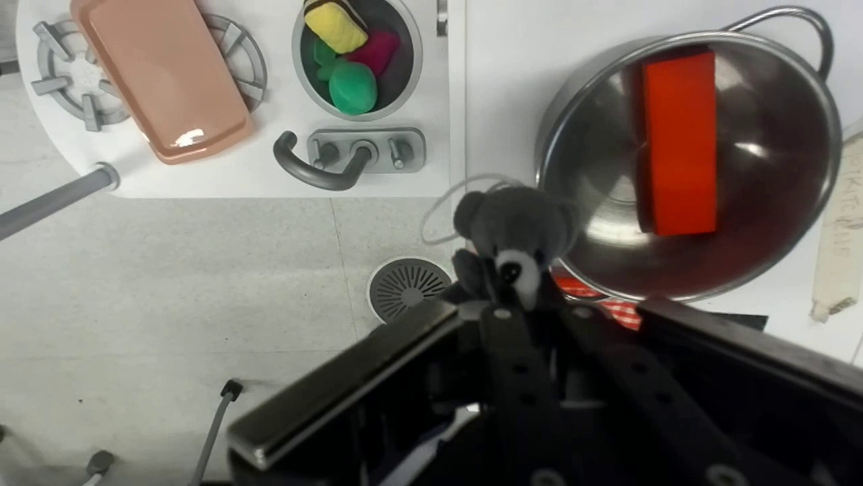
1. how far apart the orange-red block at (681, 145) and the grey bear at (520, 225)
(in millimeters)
I'd say 130 mm.
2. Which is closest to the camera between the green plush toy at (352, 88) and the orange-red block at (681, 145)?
The orange-red block, it seems.
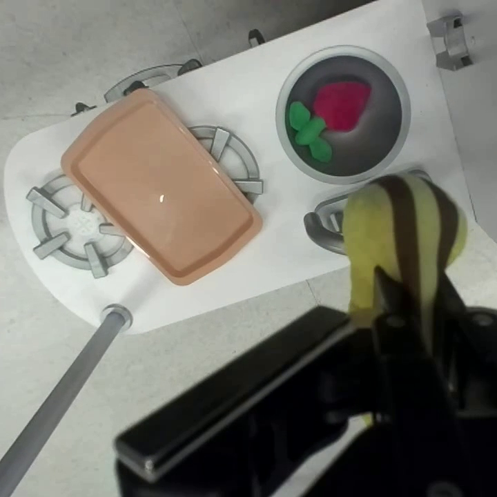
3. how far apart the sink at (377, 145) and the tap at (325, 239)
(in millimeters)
I'd say 188 mm.
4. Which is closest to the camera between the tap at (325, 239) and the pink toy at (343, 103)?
The tap, it seems.
